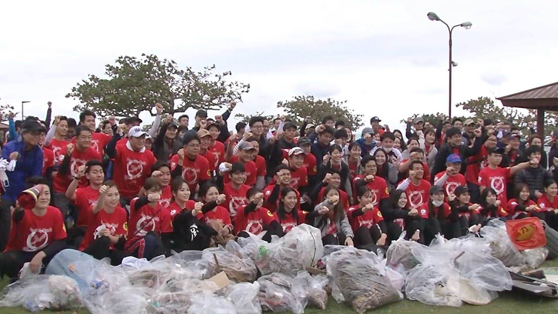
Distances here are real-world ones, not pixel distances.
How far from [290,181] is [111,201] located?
7.24 feet

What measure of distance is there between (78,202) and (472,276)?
415cm

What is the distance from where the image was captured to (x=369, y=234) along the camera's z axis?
640cm

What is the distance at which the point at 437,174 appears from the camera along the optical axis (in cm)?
804

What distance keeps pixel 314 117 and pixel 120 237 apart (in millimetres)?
23122

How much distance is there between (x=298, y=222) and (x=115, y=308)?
250 centimetres

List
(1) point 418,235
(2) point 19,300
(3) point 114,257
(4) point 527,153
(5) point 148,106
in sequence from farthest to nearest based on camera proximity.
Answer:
(5) point 148,106 > (4) point 527,153 > (1) point 418,235 > (3) point 114,257 > (2) point 19,300

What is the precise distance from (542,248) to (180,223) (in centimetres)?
447

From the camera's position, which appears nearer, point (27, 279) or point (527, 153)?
point (27, 279)

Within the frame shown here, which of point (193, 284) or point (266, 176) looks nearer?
point (193, 284)

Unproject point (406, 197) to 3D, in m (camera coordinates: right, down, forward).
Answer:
(1.64, 0.53, 6.91)

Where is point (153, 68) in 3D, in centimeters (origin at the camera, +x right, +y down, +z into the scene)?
(-499, -351, 2137)

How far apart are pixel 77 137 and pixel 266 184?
254 centimetres

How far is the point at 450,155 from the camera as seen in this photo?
7904 millimetres

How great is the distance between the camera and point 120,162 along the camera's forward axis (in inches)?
258

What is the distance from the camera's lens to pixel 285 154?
7.74m

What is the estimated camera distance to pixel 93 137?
7.27 metres

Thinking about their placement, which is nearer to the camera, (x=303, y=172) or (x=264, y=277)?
(x=264, y=277)

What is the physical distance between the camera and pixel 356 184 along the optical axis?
6864mm

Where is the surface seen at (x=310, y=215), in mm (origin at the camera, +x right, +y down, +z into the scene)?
(371, 695, 6400)

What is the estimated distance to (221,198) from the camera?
19.3ft

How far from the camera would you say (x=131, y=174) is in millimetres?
6533

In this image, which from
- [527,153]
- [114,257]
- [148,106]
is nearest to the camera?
[114,257]
